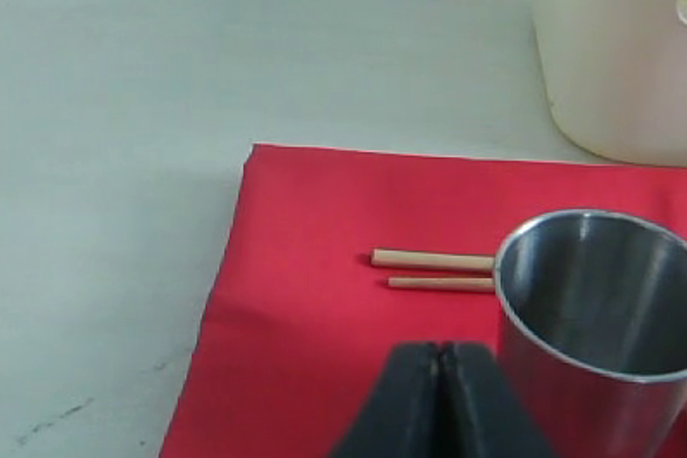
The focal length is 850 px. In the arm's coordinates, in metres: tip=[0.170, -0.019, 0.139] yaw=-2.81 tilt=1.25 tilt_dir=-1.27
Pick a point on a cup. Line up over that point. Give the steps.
Cup: pixel (613, 322)
Where the gripper would land: below the picture
Error right in the picture ~ 0.075 m
Error up in the picture ~ 0.139 m
Picture right, in the arm's axes = (cos(yaw), sin(yaw)) = (cos(-2.81), sin(-2.81)) = (-0.946, -0.326)
Picture up, in the arm's axes = (-sin(yaw), cos(yaw)) = (0.326, -0.946)
Move = error right * picture right + error up * picture up = 0.075 * (-0.946, -0.326) + 0.139 * (0.326, -0.946) = (-0.026, -0.156) m
Goal = tip + move = (0.170, -0.019) + (-0.026, -0.156) = (0.144, -0.175) m
Distance to move = sqrt((-0.026)**2 + (-0.156)**2) = 0.158 m
Lined up before the move (within 0.02 m)? 0.158 >= 0.02, so no
